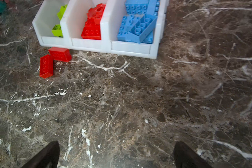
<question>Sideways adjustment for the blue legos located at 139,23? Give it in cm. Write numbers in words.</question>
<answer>right by six centimetres</answer>
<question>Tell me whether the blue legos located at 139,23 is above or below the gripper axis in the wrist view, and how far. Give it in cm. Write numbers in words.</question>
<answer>up by eight centimetres</answer>
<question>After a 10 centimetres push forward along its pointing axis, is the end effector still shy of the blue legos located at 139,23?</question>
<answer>yep</answer>
